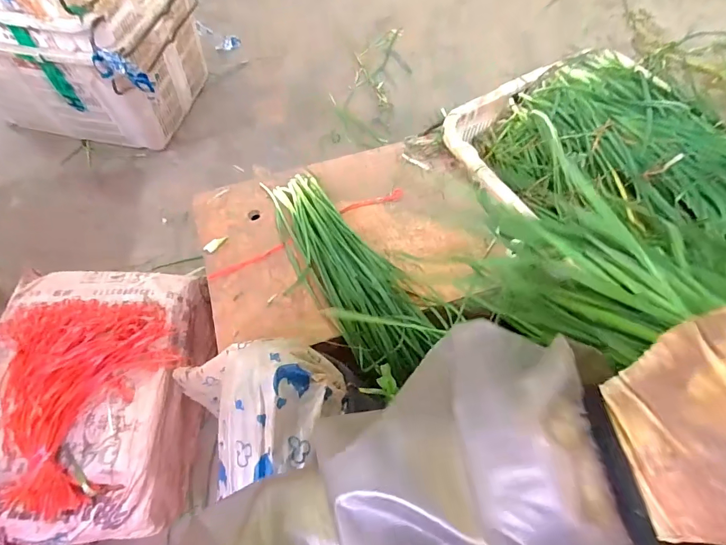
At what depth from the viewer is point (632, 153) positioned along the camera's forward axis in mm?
736

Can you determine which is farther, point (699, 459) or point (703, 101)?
point (703, 101)

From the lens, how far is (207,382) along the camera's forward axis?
2.034 ft

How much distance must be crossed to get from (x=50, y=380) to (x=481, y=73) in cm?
151.4

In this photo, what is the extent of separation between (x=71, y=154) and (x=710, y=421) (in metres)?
1.615

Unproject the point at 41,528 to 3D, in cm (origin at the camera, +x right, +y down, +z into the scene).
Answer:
(-53.4, 42.4, 66.5)

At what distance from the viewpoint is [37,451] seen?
66.3 centimetres

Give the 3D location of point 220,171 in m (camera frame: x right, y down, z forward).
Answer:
(-0.433, -0.306, 1.238)

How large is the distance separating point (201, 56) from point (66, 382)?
3.572 feet

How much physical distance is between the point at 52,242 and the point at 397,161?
984 millimetres

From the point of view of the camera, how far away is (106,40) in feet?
3.005

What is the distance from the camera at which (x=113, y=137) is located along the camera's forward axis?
4.045 ft

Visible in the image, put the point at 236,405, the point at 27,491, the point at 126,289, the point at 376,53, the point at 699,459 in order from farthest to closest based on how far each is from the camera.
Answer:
the point at 376,53 > the point at 126,289 > the point at 27,491 > the point at 236,405 > the point at 699,459

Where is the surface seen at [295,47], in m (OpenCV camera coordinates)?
(-0.260, -0.857, 1.571)

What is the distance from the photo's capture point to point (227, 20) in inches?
58.53

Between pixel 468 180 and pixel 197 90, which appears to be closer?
pixel 468 180

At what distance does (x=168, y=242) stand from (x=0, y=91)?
2.250ft

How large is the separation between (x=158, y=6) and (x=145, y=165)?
42.1 cm

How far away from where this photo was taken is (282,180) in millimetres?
795

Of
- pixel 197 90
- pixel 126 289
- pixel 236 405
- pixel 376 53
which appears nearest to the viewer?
pixel 236 405

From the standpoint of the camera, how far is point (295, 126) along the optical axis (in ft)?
4.449

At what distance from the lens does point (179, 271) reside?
114.4 centimetres

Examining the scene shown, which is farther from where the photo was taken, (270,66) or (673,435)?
(270,66)
